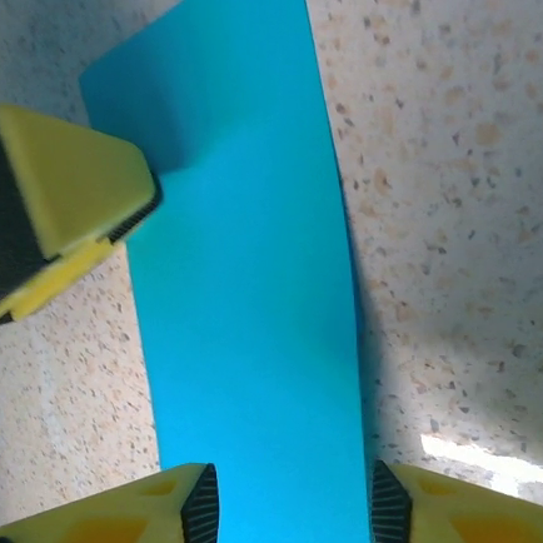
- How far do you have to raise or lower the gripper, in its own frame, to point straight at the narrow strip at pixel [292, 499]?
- down 4.5 cm
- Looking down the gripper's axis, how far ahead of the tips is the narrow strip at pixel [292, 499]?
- 3.8 cm
